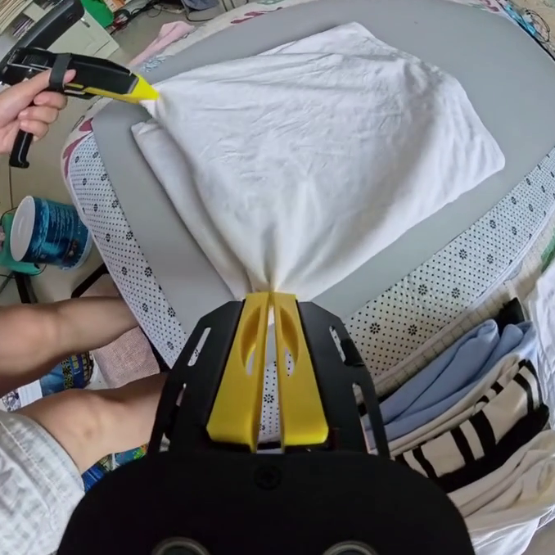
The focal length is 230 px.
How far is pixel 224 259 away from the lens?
0.296 m

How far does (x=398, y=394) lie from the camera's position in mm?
270

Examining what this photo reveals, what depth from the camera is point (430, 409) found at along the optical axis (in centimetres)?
23.2

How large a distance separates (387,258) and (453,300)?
12.3 centimetres

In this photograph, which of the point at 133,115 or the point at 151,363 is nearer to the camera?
the point at 133,115

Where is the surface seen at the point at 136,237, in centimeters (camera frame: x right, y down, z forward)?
(-22.6, -6.9, 32.9)

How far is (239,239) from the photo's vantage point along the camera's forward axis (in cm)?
28.3

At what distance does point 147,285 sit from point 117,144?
0.286 m

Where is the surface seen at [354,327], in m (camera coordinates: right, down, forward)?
(0.103, 0.064, 0.290)

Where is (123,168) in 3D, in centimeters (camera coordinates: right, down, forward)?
(-27.0, -20.2, 33.5)

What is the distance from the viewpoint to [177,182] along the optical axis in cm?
30.2

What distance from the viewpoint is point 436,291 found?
0.280 metres

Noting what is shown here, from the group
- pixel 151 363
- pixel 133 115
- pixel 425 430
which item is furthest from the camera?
pixel 151 363

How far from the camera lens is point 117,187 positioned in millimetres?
337

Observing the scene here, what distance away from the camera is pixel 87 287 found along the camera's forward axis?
3.543 feet

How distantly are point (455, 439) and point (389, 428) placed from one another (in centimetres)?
9.2

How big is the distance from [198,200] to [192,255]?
0.078 m

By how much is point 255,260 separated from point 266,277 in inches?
0.98

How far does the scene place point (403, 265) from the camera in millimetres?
286

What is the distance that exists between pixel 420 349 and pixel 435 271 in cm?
11.3

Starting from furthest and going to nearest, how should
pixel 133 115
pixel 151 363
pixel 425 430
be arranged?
pixel 151 363 > pixel 133 115 > pixel 425 430

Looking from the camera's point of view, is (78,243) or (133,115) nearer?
(133,115)

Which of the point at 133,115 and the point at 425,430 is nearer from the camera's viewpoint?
the point at 425,430
